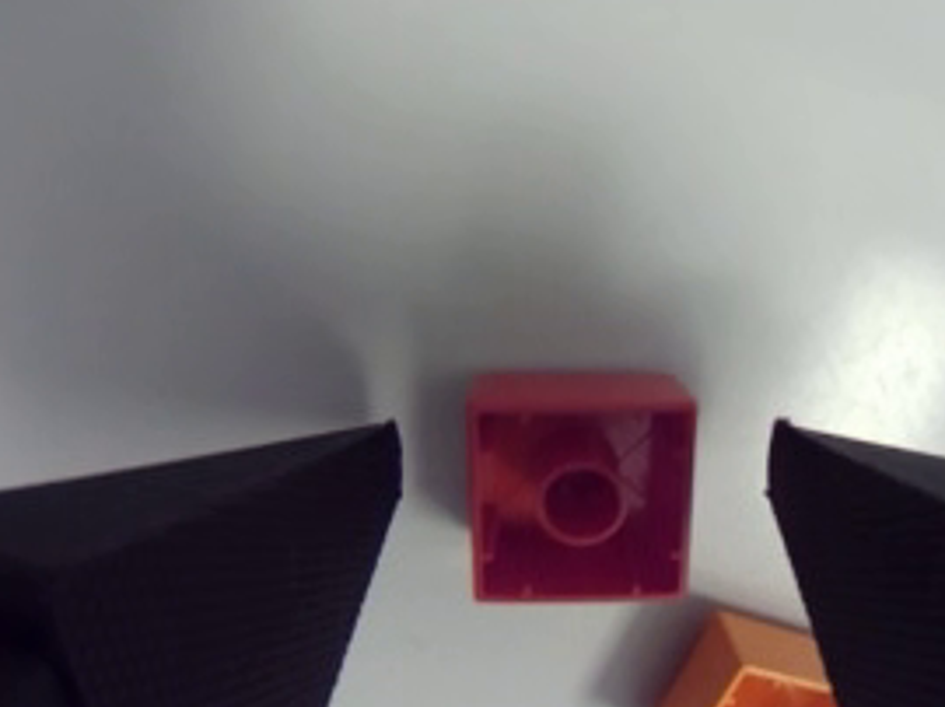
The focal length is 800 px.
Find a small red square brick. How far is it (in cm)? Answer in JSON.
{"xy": [579, 505], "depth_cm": 11.1}
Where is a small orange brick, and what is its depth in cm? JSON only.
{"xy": [754, 705], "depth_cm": 11.8}
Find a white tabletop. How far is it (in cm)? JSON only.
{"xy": [911, 64], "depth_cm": 13.1}
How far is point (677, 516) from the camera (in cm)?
11.0
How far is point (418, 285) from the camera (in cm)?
12.7
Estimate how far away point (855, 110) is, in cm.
13.1
